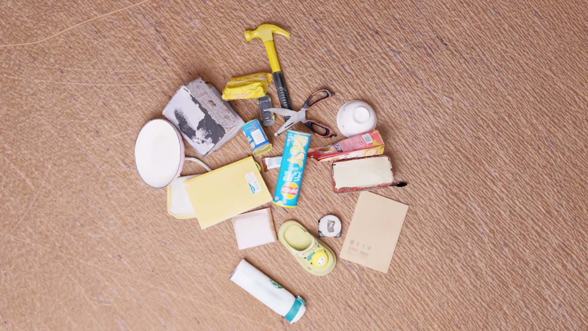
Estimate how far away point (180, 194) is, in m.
1.162
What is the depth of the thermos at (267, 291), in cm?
116.8
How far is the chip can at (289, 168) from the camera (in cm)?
117.0
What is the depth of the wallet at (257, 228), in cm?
120.3
